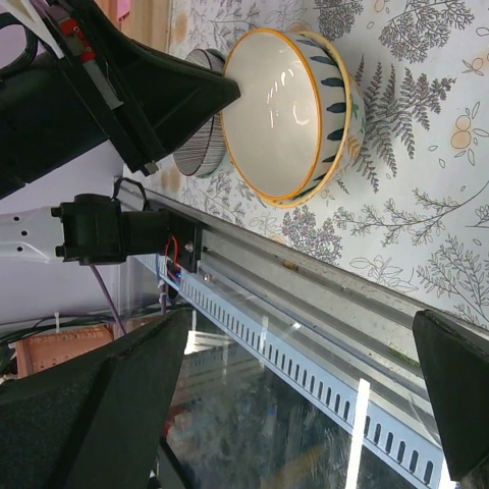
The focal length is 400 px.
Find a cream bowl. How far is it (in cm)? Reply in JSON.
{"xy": [283, 127], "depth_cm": 28.9}
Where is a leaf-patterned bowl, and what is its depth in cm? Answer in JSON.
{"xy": [349, 148], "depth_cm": 25.4}
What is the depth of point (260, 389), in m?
0.43
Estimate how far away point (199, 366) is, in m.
0.55
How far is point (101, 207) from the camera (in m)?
0.49
